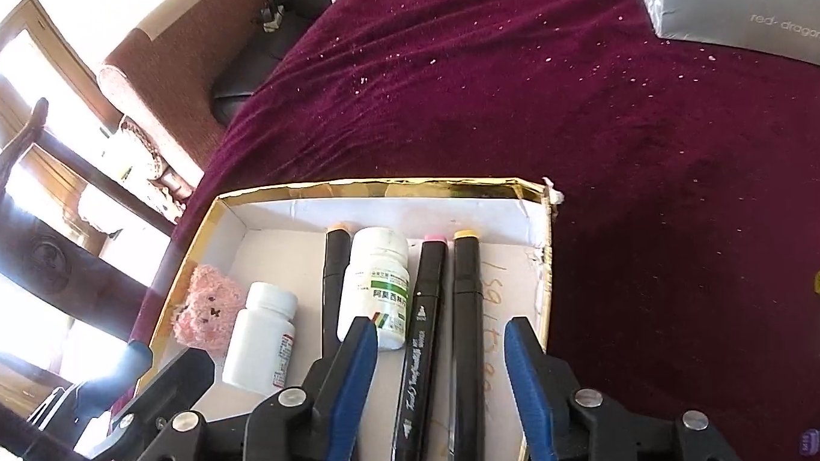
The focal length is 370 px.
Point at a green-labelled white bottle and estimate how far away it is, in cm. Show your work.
Pixel: (379, 289)
Endpoints: (343, 283), (409, 292)
Span in pixels = sqrt((409 - 343)^2 + (292 - 283)^2) = 67 px
Physical span ≈ 3.2 cm
Depth = focal length * physical span / span in pixels = 370 * 3.2 / 67 = 17.7 cm
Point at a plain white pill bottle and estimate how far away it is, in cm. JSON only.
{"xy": [258, 339], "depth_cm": 17.3}
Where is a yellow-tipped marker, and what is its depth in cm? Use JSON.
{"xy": [467, 381], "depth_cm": 15.0}
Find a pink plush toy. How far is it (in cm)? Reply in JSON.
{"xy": [208, 310], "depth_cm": 19.6}
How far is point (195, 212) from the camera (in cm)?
28.8
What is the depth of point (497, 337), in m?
0.169
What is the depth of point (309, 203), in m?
0.220
